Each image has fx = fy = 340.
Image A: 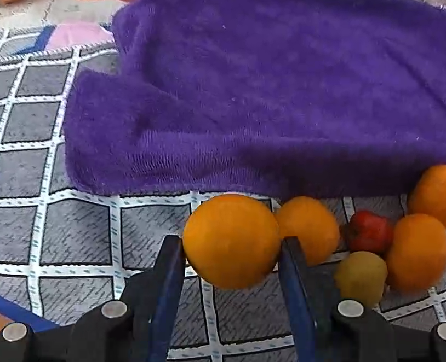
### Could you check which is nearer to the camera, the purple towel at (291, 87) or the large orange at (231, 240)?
the large orange

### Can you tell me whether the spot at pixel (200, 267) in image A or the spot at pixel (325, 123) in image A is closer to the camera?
the spot at pixel (200, 267) in image A

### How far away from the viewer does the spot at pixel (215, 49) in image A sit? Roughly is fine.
0.23 m

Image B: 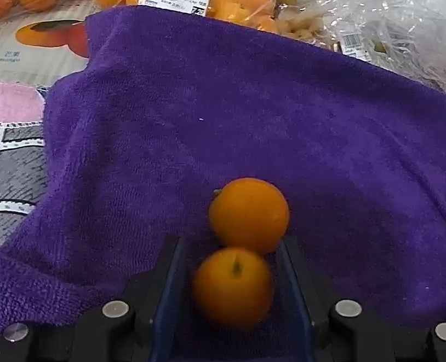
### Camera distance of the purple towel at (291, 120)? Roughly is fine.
0.22 m

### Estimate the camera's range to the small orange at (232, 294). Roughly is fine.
0.11 m

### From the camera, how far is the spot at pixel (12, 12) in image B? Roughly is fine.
0.21 m

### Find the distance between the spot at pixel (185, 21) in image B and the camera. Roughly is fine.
0.20 m

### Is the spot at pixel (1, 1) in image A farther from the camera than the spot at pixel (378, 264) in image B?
yes

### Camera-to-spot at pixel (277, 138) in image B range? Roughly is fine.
0.20 m

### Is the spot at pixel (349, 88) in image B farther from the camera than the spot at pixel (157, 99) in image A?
yes

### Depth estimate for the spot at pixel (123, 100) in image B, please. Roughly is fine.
0.15 m

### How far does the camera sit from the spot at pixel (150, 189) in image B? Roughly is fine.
0.15 m

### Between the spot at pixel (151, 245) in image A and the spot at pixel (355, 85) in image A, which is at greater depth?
the spot at pixel (355, 85) in image A

